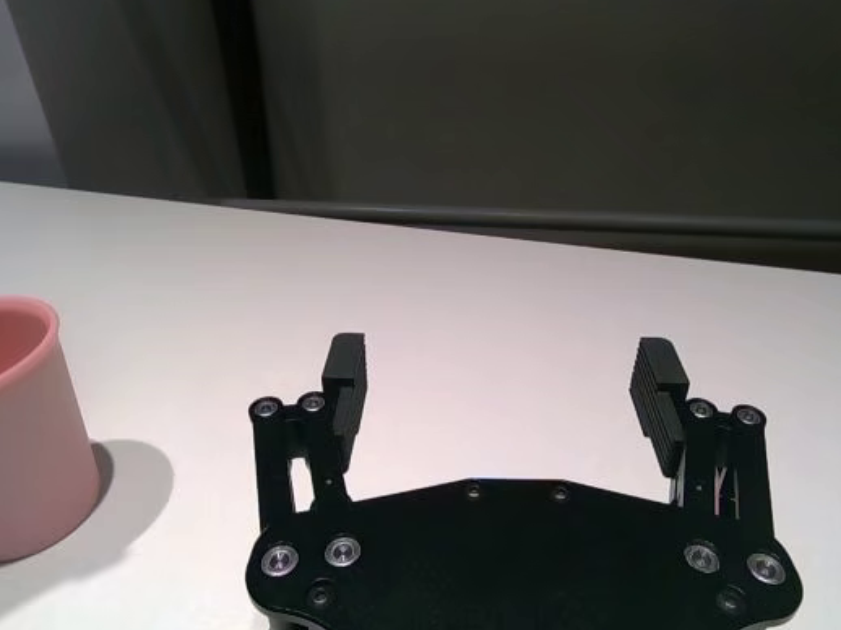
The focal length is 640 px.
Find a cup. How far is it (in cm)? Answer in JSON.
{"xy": [2, 421], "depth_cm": 21.1}
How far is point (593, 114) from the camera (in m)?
0.882
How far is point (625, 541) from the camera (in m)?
0.107
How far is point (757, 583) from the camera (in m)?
0.101
